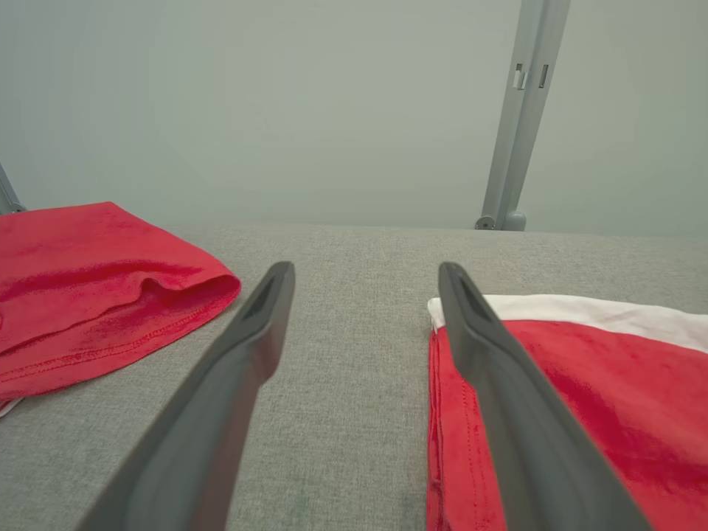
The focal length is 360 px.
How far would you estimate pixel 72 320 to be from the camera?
0.749 feet

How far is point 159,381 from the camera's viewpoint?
222 mm

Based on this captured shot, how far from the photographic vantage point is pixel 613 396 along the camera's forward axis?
0.18 m

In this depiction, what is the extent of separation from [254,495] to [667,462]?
0.625ft

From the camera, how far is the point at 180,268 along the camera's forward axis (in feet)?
0.87

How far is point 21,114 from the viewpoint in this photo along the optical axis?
2.064 ft

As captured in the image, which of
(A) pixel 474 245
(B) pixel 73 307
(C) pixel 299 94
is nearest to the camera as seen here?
(B) pixel 73 307

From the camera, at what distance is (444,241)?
36.2 cm

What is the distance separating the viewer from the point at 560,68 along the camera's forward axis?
546mm

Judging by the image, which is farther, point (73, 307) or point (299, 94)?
point (299, 94)

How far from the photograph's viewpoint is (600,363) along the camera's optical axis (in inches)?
7.84

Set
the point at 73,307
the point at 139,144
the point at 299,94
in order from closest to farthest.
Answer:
the point at 73,307
the point at 299,94
the point at 139,144

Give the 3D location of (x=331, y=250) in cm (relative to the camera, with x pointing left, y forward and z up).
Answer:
(2.1, 34.7, 1.5)

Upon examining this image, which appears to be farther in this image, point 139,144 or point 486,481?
point 139,144

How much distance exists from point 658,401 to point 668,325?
47 millimetres

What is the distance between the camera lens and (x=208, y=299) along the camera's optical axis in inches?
10.52

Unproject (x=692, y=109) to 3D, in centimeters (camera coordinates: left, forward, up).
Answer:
(-55.5, 56.0, 25.6)

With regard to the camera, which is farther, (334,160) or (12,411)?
(334,160)

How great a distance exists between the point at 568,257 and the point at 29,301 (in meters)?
0.43

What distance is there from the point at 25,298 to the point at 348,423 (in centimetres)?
22.9

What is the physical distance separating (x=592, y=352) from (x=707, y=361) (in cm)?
6.2

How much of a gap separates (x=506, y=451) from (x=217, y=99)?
0.67 m

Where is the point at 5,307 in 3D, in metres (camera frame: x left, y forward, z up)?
(0.228, 0.228, -0.028)
